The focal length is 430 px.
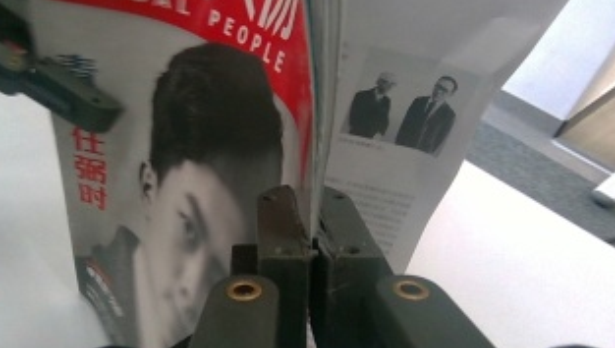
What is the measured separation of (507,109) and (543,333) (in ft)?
5.456

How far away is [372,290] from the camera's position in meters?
0.073

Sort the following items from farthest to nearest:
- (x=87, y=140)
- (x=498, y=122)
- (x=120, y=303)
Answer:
(x=498, y=122)
(x=120, y=303)
(x=87, y=140)

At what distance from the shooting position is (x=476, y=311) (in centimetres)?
33.8

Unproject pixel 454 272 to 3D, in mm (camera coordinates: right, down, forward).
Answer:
(121, 82, 363)

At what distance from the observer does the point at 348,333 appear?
0.080 metres

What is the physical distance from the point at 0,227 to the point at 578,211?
162.1 cm

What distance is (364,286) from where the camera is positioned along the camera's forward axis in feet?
0.261

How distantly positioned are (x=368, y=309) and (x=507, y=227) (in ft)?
1.245

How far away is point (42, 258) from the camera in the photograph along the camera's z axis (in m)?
0.315

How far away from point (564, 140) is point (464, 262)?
1.653 metres

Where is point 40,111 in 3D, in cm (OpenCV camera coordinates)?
(-29.8, -7.1, 45.1)

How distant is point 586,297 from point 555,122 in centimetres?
157.8

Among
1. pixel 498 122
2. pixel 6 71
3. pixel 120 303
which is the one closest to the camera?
pixel 6 71

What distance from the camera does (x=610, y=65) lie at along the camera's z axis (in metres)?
1.696

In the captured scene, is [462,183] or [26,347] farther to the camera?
[462,183]

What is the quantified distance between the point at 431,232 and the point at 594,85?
1656 mm

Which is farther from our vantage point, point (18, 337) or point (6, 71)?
point (18, 337)

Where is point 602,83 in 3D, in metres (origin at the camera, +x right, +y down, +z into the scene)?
(1.126, -0.344, 1.784)

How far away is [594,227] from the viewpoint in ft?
4.728

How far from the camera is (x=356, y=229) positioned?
0.298 ft

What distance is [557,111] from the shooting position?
1.737m

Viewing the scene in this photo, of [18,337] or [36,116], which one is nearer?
[18,337]
